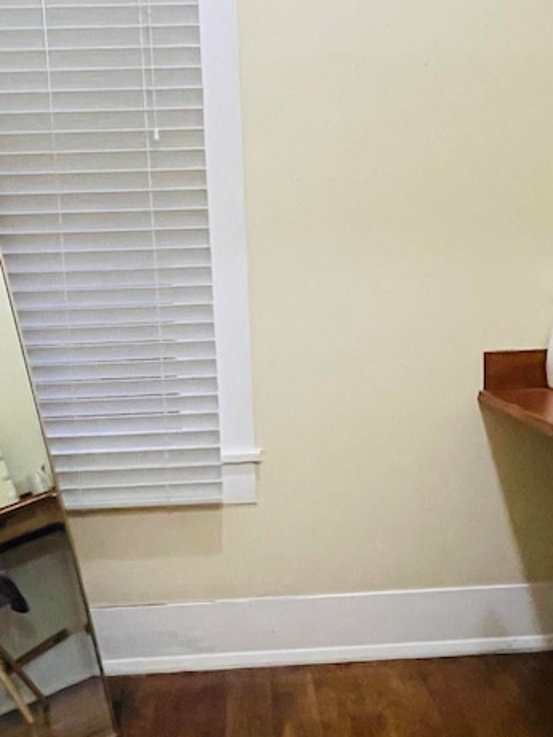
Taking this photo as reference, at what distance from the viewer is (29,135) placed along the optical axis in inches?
82.4

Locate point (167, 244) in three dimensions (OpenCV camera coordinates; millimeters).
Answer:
(-291, -326, 2153)

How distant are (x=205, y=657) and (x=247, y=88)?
5.19 ft

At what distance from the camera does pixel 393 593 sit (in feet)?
7.54

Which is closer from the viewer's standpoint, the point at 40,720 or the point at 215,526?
the point at 40,720

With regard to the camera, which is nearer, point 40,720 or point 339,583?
point 40,720

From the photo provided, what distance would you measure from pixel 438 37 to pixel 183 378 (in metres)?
1.12

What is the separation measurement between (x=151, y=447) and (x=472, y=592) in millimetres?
1031

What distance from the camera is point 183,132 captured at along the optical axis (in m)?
2.12

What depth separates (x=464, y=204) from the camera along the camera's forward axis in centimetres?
220

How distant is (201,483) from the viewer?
7.27ft

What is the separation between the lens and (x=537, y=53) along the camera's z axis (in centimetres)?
217

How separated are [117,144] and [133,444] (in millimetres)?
791

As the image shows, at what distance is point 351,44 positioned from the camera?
214cm

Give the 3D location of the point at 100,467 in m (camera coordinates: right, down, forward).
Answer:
(-0.49, 0.28, 2.19)

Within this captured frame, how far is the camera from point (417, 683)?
2.16 metres

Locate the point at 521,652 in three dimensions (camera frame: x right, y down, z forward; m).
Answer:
(0.73, 0.85, 2.31)

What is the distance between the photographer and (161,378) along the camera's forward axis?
2.18m

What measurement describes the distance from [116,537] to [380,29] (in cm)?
154

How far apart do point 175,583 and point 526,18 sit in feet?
5.93
